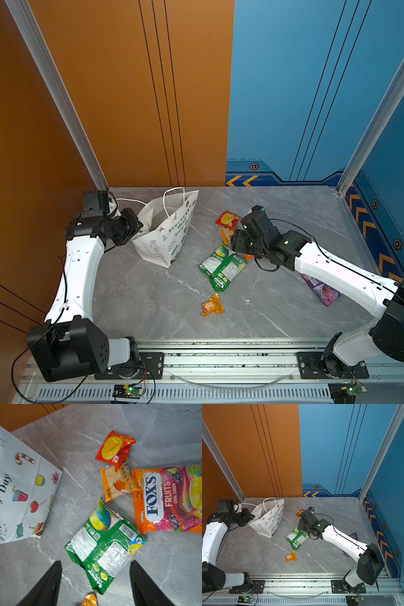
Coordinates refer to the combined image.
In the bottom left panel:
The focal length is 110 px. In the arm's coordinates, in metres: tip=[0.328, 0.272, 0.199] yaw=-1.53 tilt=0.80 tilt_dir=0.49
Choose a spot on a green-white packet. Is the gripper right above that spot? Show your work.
Green-white packet: at (103, 549)
Spot straight below the gripper: (125, 544)
Gap right in the image: about -0.045 m
Gap up in the image: about -0.009 m
Image right, in the arm's axes = (cos(yaw), sin(yaw)) = (cos(-1.53), sin(-1.53)) = (0.041, -0.999)
Image up, in the arm's axes = (-sin(yaw), cos(yaw)) = (0.999, 0.041)
Move = gap right * image right + gap up * image up = -0.045 * (0.041, -0.999) + (-0.009) * (0.999, 0.041) = (-0.011, 0.045) m
Goal = tip + move = (0.328, 0.272) + (-0.011, 0.045) = (0.317, 0.317) m
Distance to move = sqrt((-0.011)^2 + 0.045^2) = 0.046 m
Lined up (within 0.02 m)? 0.046 >= 0.02, so no
